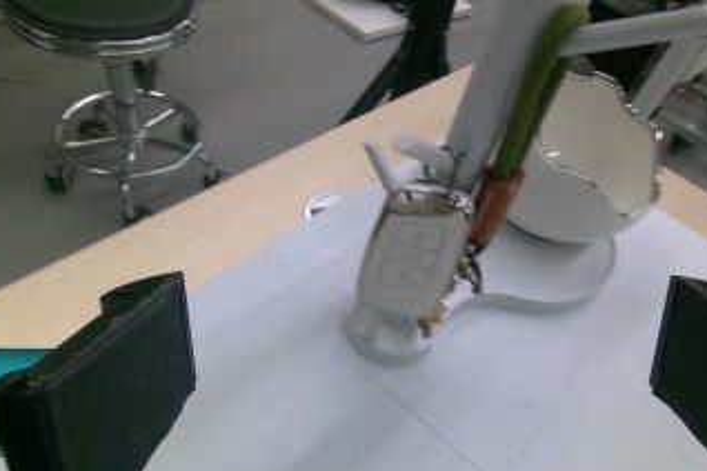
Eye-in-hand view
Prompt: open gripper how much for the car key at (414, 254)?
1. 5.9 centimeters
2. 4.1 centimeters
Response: 2. 4.1 centimeters

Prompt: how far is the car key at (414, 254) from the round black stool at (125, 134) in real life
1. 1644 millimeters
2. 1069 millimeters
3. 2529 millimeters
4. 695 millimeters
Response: 2. 1069 millimeters

